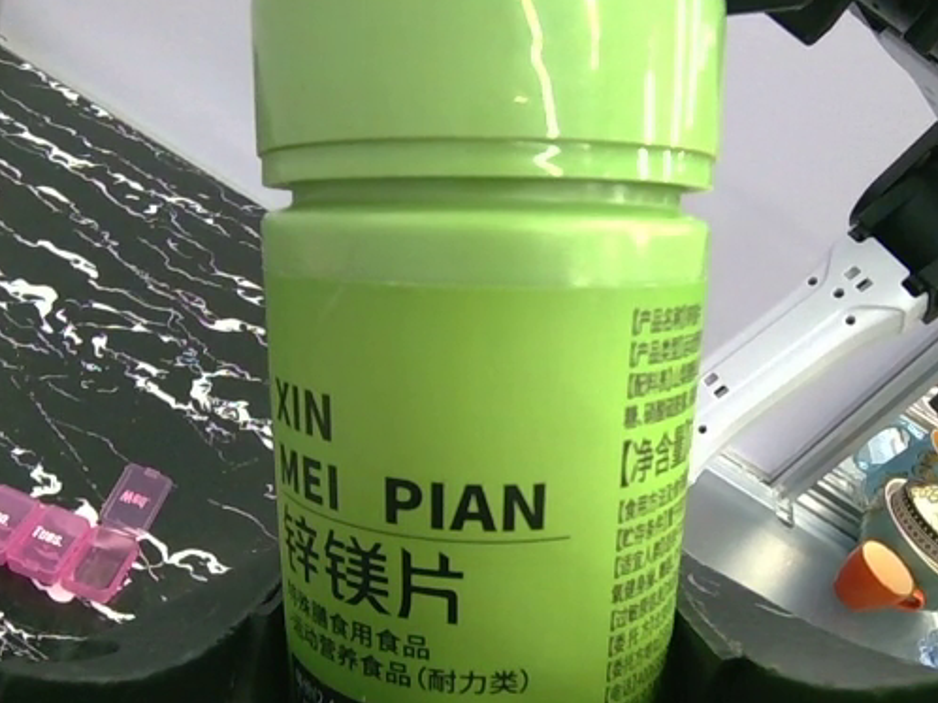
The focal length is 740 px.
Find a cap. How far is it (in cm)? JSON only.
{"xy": [396, 68], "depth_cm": 6.1}
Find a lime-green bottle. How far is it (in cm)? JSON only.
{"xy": [488, 134], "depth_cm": 6.2}
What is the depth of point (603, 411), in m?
0.070
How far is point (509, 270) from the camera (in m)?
0.063
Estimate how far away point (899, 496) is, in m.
0.786
